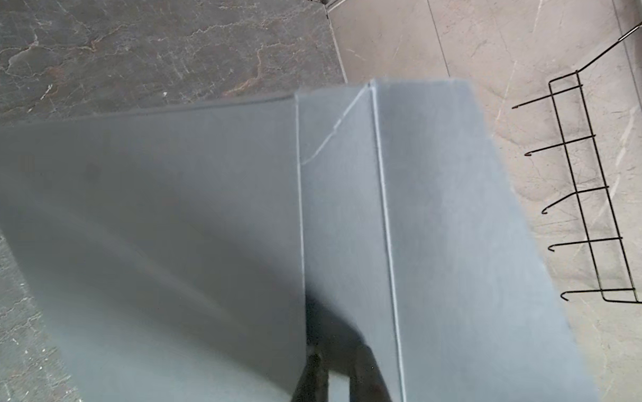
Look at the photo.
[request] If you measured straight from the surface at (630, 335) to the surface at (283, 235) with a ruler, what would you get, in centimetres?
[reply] 71.3 centimetres.
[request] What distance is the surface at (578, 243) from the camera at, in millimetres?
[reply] 573 millimetres.
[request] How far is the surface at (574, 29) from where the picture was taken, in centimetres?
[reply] 50.0 centimetres.
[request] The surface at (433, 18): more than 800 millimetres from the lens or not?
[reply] Nope.
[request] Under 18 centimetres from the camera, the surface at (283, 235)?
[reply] Yep.
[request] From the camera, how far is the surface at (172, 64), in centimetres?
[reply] 44.3 centimetres.
